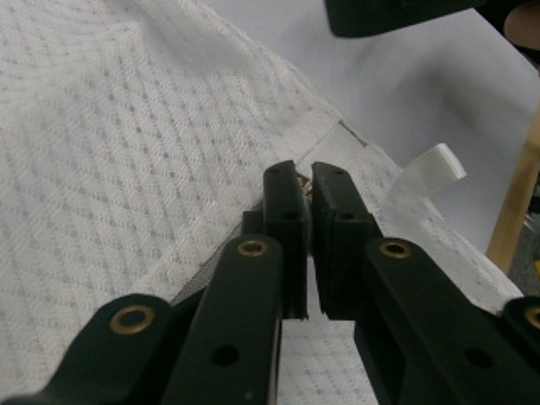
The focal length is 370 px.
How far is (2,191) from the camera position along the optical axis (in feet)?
0.371

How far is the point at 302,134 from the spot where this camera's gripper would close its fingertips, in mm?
51

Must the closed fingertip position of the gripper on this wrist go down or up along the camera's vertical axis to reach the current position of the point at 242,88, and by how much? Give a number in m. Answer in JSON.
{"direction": "up", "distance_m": 0.051}

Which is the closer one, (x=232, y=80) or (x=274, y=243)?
(x=274, y=243)

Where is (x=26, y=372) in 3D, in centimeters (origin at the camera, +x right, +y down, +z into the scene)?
(-6.9, 4.8, 10.4)

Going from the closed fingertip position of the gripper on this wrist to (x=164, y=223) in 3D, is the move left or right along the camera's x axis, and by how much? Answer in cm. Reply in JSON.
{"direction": "left", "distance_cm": 5.0}

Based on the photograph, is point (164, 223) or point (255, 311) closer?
point (255, 311)

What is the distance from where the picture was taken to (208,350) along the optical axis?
0.053 m

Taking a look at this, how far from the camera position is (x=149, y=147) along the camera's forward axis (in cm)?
13.8

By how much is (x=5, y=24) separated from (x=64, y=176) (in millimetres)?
63

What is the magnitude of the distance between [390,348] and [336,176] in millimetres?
49

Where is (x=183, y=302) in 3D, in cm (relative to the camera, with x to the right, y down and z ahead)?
(-1.6, 1.9, 7.0)

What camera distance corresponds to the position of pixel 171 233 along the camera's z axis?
0.409 feet

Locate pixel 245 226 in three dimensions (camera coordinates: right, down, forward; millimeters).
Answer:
(-6, 6, 93)

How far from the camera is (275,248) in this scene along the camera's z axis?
0.255 ft

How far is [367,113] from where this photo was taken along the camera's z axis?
184 mm

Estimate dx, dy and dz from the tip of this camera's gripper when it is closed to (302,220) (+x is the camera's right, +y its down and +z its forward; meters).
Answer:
(-0.005, 0.002, -0.025)

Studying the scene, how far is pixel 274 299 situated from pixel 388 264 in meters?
0.024

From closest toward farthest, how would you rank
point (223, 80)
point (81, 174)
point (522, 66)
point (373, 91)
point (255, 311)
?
point (255, 311), point (81, 174), point (223, 80), point (373, 91), point (522, 66)

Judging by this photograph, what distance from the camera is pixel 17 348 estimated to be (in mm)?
105

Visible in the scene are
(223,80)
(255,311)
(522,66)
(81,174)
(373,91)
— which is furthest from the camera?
(522,66)

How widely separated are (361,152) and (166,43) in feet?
0.308

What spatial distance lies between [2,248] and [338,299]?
0.099 metres

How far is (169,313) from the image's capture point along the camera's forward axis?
0.062 metres

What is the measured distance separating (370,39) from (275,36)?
0.061 meters

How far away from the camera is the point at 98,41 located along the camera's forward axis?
0.465 ft

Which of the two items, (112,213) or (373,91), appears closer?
(112,213)
